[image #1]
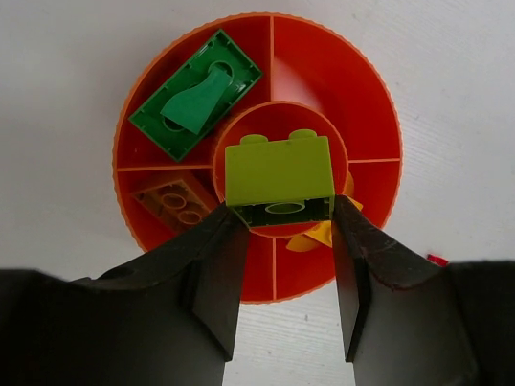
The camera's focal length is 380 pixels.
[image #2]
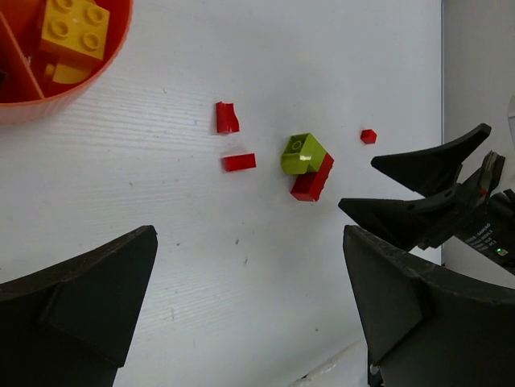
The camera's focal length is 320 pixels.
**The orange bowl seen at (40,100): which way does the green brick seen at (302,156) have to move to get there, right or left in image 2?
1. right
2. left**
2.

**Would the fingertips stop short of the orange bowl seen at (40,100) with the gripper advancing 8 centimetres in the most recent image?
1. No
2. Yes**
1.

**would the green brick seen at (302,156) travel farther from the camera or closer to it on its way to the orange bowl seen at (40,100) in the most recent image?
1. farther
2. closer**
2.

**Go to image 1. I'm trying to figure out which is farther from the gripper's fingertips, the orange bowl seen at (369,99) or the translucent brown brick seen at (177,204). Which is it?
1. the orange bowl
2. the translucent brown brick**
1.

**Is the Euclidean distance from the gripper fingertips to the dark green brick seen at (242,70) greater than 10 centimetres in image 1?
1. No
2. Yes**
1.

